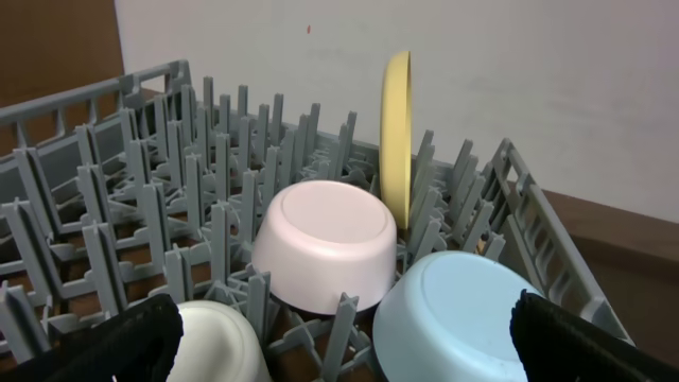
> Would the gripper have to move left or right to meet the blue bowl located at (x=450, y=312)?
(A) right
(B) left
(A) right
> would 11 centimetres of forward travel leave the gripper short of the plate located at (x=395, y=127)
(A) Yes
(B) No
(A) Yes
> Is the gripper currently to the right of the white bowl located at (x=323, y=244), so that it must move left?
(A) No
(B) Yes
(B) Yes
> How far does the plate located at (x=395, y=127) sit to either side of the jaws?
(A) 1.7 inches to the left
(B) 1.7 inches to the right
(B) 1.7 inches to the right
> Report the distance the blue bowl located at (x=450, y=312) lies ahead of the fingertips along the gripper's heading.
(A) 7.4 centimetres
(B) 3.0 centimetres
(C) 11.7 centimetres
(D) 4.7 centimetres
(A) 7.4 centimetres
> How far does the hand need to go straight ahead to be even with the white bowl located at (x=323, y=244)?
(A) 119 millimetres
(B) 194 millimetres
(A) 119 millimetres
